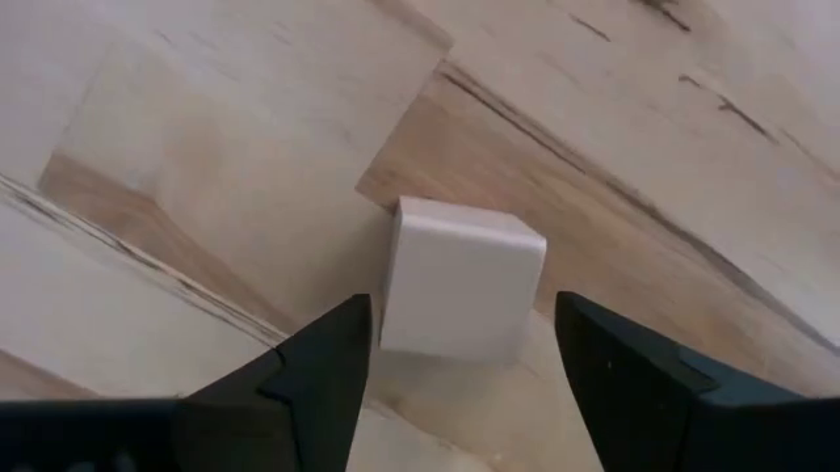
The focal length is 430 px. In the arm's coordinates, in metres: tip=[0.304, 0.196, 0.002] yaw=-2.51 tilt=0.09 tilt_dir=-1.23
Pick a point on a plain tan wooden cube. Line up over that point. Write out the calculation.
Plain tan wooden cube: at (467, 253)
Going straight down, the gripper lands at: (468, 309)
Error right in the picture ≈ -0.002 m
Error up in the picture ≈ 0.020 m
Picture right, in the arm's axes = (cos(yaw), sin(yaw)) = (cos(-2.51), sin(-2.51)) = (-0.807, -0.590)
Picture up, in the arm's axes = (-sin(yaw), cos(yaw)) = (0.590, -0.807)
Move = error right × picture right + error up × picture up = -0.002 × (-0.807, -0.590) + 0.020 × (0.590, -0.807) = (0.013, -0.015) m
Goal = tip + move = (0.304, 0.196) + (0.013, -0.015) = (0.317, 0.181) m
Distance to move = √(0.013² + (-0.015)²) = 0.01985 m
Lined up before moving (within 0.02 m)? 0.01985 < 0.02, so yes
